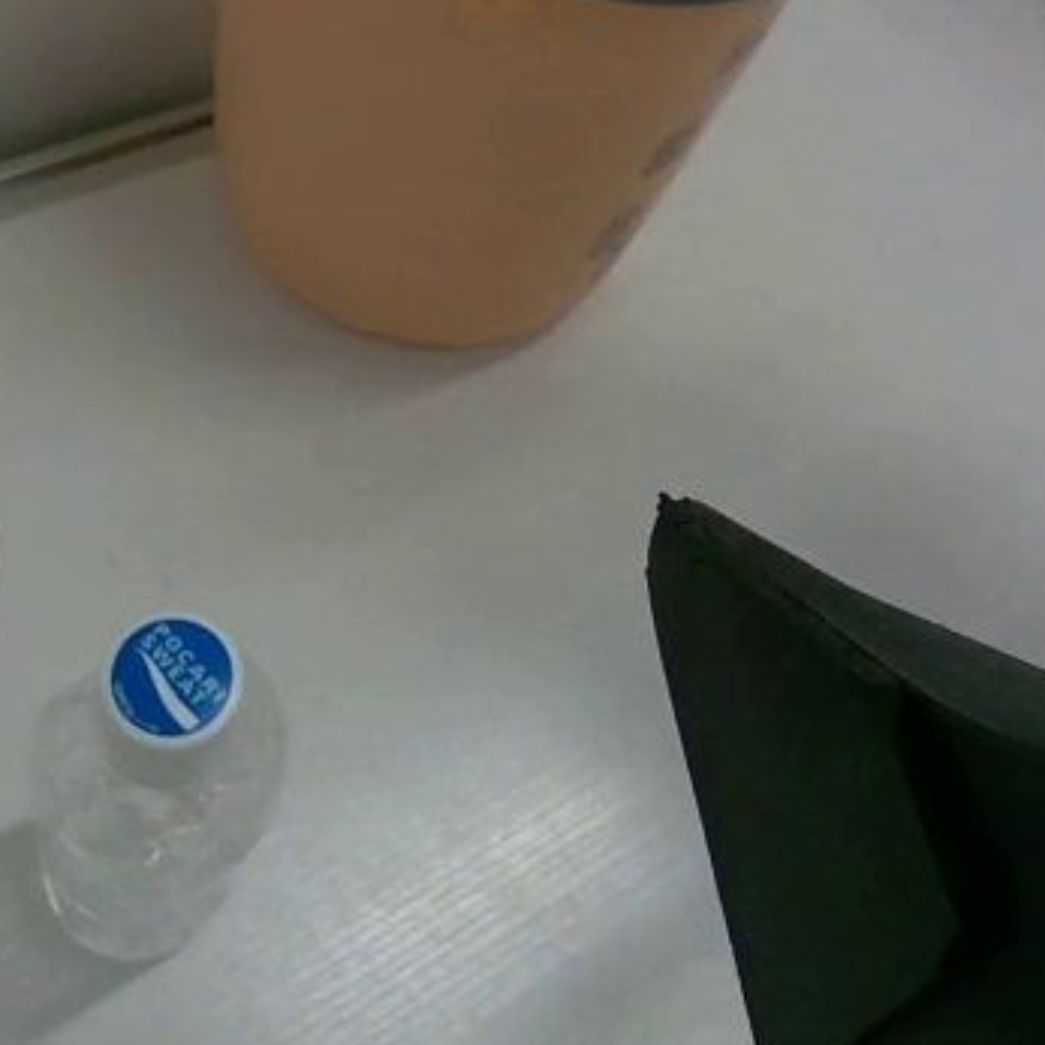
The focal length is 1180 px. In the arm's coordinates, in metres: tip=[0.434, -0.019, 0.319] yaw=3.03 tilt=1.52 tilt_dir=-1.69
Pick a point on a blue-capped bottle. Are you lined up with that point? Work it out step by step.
Blue-capped bottle: pixel (158, 754)
Where the gripper would land if lowered straight down: (218, 986)
Gap right in the picture ≈ -0.019 m
Gap up in the picture ≈ 0.007 m
Picture right, in the arm's axes = (cos(yaw), sin(yaw)) = (cos(3.03), sin(3.03)) = (-0.994, 0.111)
Picture up, in the arm's axes = (-sin(yaw), cos(yaw)) = (-0.111, -0.994)
Move = gap right × picture right + gap up × picture up = -0.019 × (-0.994, 0.111) + 0.007 × (-0.111, -0.994) = (0.018, -0.009) m
New position = tip + move = (0.434, -0.019) + (0.018, -0.009) = (0.452, -0.028) m
Length of the move = √(0.018² + (-0.009)²) = 0.02012 m
Lined up (within 0.02 m)? 0.02012 ≥ 0.02, so no
